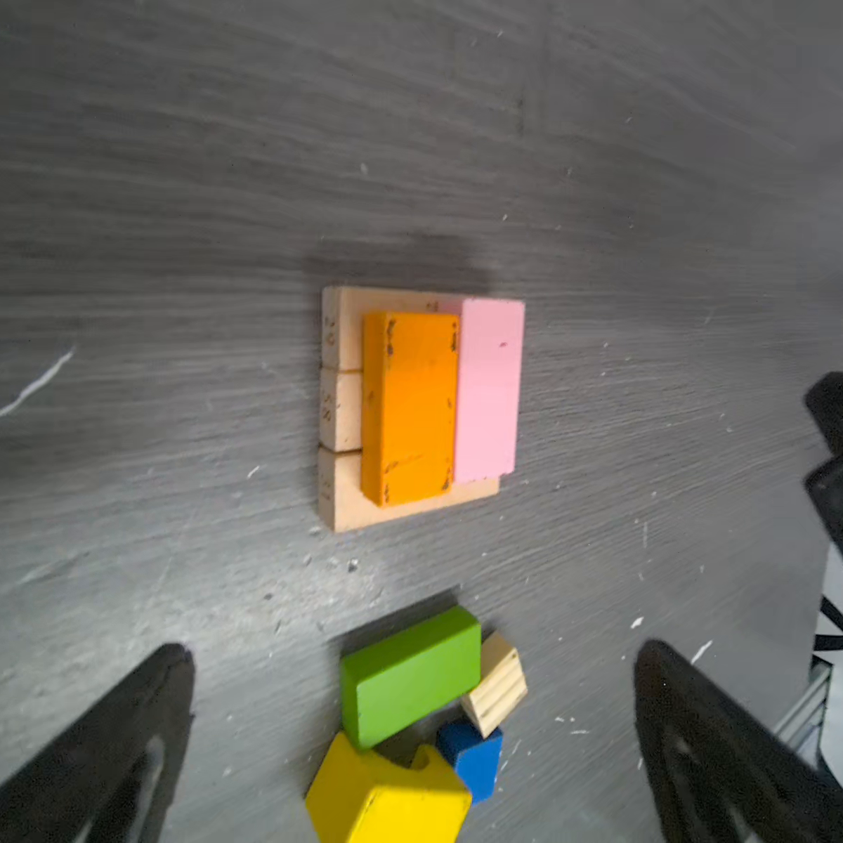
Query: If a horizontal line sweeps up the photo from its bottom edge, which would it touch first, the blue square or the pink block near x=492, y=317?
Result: the blue square
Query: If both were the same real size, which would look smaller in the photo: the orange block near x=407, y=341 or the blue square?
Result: the blue square
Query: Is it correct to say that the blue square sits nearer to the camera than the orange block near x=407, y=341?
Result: no
